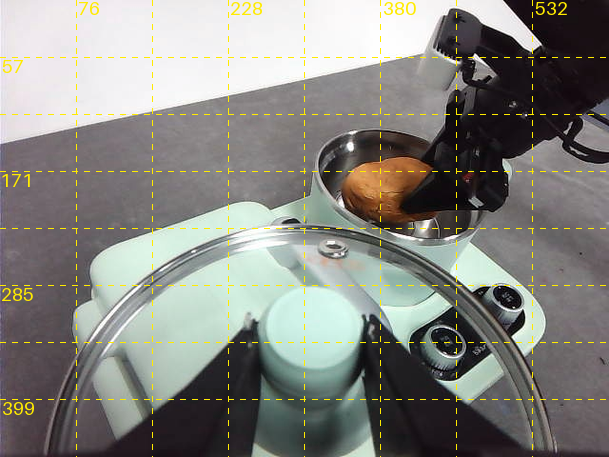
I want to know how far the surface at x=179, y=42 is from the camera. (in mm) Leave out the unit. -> 617
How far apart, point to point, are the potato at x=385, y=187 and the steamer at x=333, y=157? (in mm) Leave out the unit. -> 64
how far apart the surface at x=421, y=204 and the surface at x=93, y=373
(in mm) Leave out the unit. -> 288
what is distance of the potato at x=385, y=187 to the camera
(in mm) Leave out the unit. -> 385
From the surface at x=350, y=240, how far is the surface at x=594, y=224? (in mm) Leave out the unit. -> 569
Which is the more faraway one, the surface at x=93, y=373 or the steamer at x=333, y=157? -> steamer at x=333, y=157
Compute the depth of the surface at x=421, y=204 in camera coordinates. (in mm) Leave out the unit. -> 370
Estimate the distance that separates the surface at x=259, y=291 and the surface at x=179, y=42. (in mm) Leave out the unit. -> 441
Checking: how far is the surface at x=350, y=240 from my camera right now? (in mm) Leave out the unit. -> 203
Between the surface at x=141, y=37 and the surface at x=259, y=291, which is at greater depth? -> surface at x=141, y=37
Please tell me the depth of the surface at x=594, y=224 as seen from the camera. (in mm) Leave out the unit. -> 621
